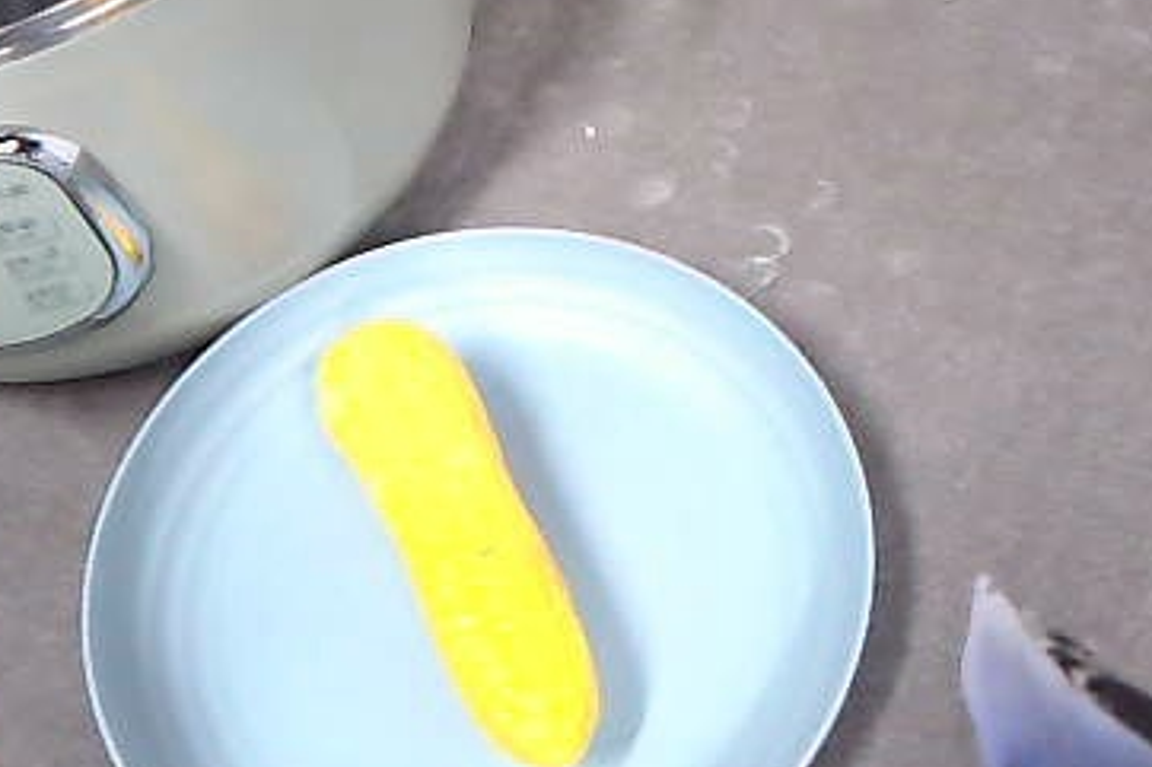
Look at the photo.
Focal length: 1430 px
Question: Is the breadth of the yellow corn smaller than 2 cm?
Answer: No.

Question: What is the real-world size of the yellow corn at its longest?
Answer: 12.8 cm.

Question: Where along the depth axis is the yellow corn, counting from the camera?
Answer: 36.8 cm.

